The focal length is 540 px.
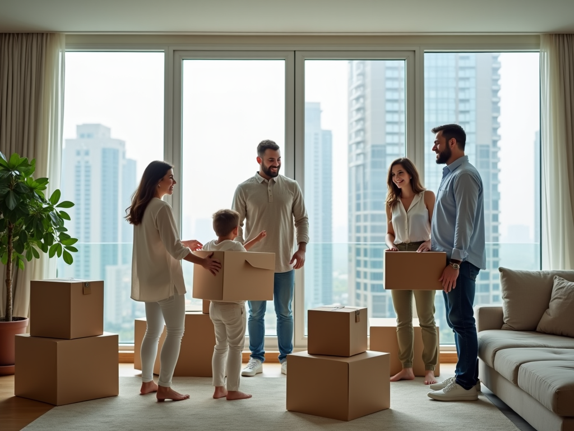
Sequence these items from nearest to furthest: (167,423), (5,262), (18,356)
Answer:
(167,423) → (18,356) → (5,262)

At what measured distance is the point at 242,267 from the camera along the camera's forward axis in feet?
9.93

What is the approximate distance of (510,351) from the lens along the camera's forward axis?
2.93 m

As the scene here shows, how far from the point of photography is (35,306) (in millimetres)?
3193

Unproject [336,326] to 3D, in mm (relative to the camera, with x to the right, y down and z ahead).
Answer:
(256, 581, 2824)

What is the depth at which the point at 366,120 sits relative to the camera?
181 inches

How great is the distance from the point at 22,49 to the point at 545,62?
429 cm

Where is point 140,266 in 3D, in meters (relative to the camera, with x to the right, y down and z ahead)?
(-0.81, 0.28, 3.02)

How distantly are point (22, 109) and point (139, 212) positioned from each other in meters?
2.11

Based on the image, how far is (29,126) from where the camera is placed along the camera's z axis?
14.4 feet

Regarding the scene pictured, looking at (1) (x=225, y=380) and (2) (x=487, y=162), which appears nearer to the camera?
(1) (x=225, y=380)

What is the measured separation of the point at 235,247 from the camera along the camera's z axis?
305 centimetres

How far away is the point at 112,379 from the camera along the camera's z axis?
321 centimetres

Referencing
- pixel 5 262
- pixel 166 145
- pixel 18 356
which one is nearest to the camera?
pixel 18 356

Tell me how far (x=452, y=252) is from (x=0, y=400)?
271 centimetres

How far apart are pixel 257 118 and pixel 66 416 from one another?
274 centimetres

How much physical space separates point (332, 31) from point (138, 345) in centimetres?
285

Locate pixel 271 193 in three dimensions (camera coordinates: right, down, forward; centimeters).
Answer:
(-11, -16, 382)

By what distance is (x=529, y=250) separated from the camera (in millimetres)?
4520

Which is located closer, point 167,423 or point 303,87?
point 167,423

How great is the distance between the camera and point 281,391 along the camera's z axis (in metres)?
3.31

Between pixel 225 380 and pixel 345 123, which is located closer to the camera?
pixel 225 380

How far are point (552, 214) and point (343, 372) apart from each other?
2655mm
